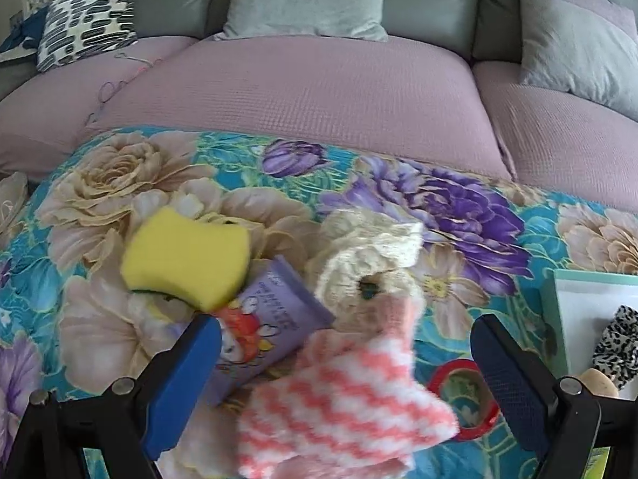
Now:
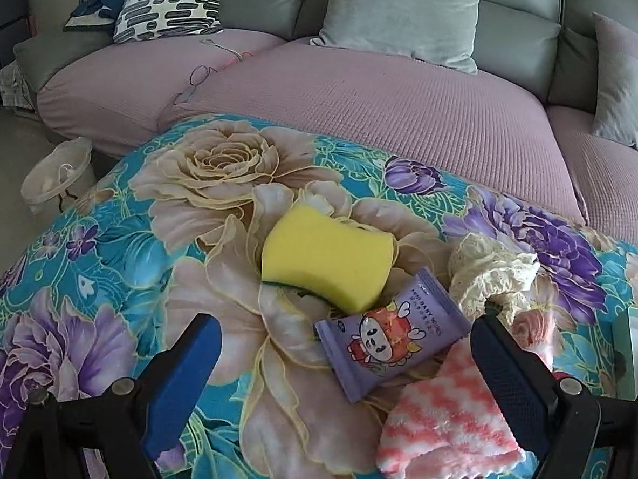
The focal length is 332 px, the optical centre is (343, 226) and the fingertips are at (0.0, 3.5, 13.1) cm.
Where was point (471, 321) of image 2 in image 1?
[339, 309]
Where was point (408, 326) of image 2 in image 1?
[257, 323]
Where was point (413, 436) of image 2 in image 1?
[262, 443]
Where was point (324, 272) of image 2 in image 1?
[178, 274]
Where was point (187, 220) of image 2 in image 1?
[76, 241]
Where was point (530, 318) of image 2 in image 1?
[379, 301]
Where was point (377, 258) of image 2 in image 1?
[231, 252]
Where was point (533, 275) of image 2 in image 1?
[413, 247]
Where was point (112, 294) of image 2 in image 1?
[23, 320]
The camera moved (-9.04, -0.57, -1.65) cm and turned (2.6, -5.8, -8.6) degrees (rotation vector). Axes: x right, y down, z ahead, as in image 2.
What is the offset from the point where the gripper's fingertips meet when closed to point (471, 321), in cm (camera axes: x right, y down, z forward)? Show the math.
In image 1: (339, 309)
Lens distortion: too large to triangulate
Estimated depth: about 24.4 cm
Right of the camera: about 10.2 cm
Down from the camera: about 7.5 cm
From the fingertips = (right, down, depth) - fingertips = (10.2, 7.5, 24.4) - (0.0, 3.5, 13.1) = (10.2, 4.0, 11.3) cm
If I closed now, would that point be between the fingertips? no
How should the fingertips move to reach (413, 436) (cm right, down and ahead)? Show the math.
In image 1: (262, 443)
Lens distortion: too large to triangulate
Estimated depth: about 16.7 cm
Right of the camera: about 4.2 cm
Down from the camera: about 12.6 cm
From the fingertips = (right, down, depth) - fingertips = (4.2, 12.6, 16.7) - (0.0, 3.5, 13.1) = (4.2, 9.1, 3.6) cm
If I closed now, would that point be between the fingertips? no
